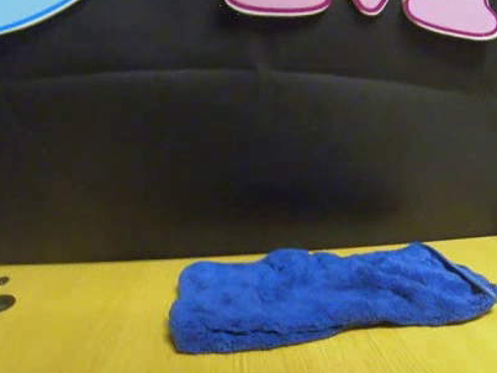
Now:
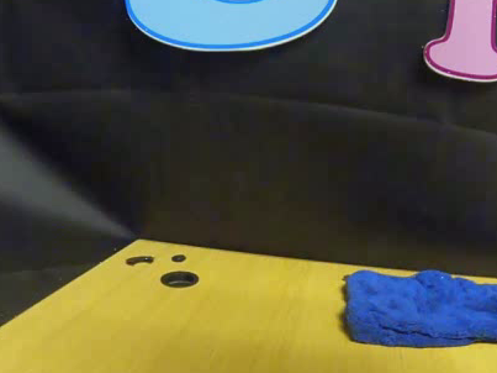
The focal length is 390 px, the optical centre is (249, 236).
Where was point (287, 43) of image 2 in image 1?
[63, 13]
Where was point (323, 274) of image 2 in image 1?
[157, 274]
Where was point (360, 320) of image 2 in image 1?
[181, 325]
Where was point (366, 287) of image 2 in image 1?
[198, 282]
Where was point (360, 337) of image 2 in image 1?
[186, 347]
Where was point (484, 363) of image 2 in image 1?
[356, 357]
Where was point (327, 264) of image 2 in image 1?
[165, 262]
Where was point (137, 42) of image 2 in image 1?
out of view
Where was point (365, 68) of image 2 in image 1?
[153, 24]
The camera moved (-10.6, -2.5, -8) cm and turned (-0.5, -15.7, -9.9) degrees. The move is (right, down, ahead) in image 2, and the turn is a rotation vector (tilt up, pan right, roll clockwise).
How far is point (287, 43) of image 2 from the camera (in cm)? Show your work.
Same point in image 1: (63, 13)
Lens distortion: too large to triangulate
Estimated depth ≈ 43.9 cm
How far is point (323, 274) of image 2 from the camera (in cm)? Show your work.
Same point in image 1: (157, 274)
Lens distortion: too large to triangulate
Estimated depth ≈ 58.7 cm
